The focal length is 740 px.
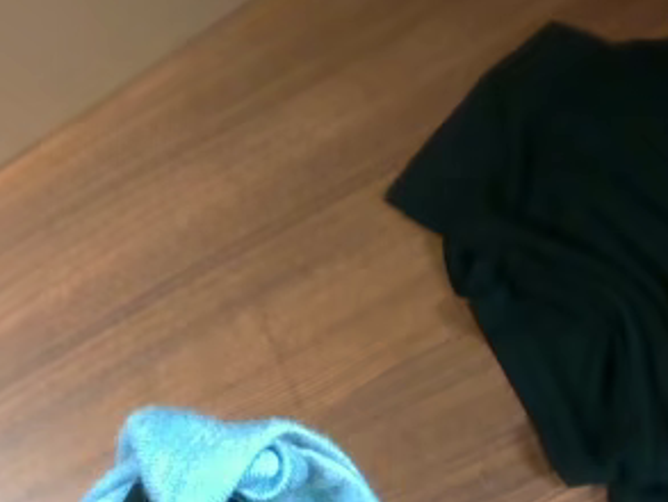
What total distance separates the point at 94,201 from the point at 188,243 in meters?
0.111

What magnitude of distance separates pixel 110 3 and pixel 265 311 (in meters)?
0.301

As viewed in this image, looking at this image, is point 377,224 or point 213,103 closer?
point 377,224

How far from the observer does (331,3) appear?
27.65 inches

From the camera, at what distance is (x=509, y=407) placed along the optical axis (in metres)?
0.519

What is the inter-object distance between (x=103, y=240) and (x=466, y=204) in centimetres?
30.8

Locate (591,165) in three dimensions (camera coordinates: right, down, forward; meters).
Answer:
(0.179, -0.061, 0.574)

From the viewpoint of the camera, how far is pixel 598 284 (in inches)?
20.79

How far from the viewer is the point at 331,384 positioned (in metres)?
0.546

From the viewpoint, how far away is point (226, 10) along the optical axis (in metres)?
0.705

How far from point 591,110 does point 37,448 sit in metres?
0.499

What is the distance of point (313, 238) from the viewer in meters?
0.600

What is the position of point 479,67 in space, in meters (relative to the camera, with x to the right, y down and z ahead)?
(0.115, -0.150, 0.638)

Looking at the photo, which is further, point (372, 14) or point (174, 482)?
point (372, 14)

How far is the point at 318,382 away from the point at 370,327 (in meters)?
0.056

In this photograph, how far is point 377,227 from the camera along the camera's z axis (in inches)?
23.36

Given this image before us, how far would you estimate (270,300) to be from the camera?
0.585m

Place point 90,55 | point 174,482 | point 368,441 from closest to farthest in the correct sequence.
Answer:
point 174,482, point 368,441, point 90,55

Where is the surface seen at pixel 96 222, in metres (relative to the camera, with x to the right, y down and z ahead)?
(-0.216, -0.026, 0.651)

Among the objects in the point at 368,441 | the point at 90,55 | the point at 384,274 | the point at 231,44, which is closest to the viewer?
the point at 368,441

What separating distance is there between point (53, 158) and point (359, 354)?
36.5 cm

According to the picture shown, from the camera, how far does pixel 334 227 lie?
0.600m

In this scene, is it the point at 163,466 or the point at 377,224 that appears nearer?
the point at 163,466
